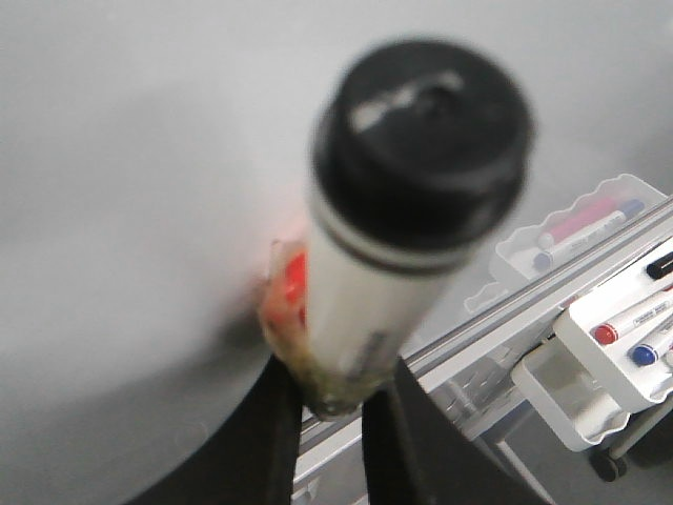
the white tray at x=578, y=409 range from camera (cm) = 46.1
lateral and vertical TCP move to the white tray at x=578, y=409 (cm; count left and down as positive) = (-21.7, 23.6)
